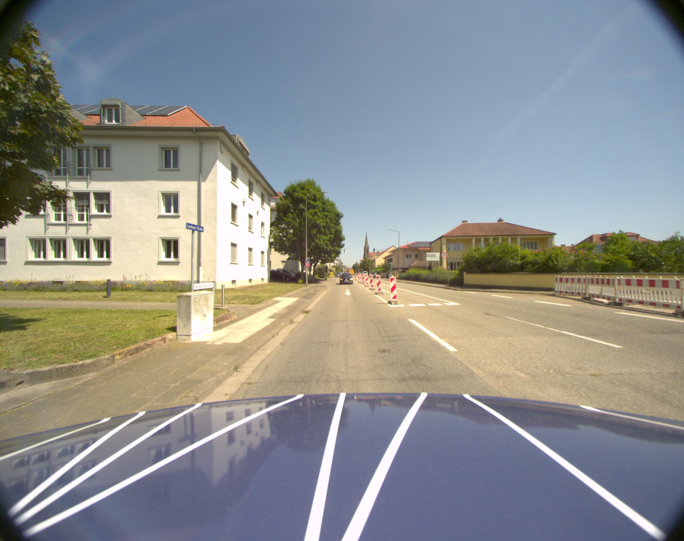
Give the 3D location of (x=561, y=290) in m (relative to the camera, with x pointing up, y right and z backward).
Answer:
(-0.93, 11.64, -12.79)

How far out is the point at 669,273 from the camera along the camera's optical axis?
12.9m

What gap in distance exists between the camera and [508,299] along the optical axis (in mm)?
12232

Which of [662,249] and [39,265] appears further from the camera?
[39,265]

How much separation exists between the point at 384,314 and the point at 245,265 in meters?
15.1

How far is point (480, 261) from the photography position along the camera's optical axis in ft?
63.9

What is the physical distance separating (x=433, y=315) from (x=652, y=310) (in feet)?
24.8

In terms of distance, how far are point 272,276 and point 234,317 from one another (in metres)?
25.1

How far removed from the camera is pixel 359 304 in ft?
38.9

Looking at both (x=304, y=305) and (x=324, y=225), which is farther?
(x=324, y=225)

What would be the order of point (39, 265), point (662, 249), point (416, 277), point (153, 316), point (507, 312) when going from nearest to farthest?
point (153, 316) → point (507, 312) → point (662, 249) → point (39, 265) → point (416, 277)

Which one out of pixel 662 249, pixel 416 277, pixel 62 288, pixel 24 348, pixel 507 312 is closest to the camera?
pixel 24 348

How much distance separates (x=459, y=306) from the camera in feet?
34.1

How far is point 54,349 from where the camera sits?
4179mm

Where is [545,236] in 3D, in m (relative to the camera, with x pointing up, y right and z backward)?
(5.45, 30.21, -35.95)

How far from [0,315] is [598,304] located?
2188cm

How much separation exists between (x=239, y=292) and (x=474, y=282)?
58.9 ft

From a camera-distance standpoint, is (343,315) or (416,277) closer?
(343,315)

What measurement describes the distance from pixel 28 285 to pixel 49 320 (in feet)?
44.4

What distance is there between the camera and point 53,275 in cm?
1563

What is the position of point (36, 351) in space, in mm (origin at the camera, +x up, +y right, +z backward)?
(-1335, -5236, -4103)

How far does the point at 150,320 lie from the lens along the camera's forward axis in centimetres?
712

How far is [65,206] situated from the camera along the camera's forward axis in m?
5.46
